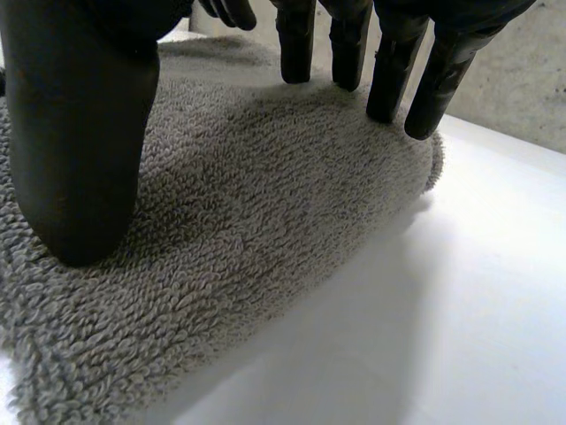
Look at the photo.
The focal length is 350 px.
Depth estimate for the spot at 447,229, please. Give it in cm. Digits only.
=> 29
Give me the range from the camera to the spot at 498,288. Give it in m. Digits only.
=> 0.25
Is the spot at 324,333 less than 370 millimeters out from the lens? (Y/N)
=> Y
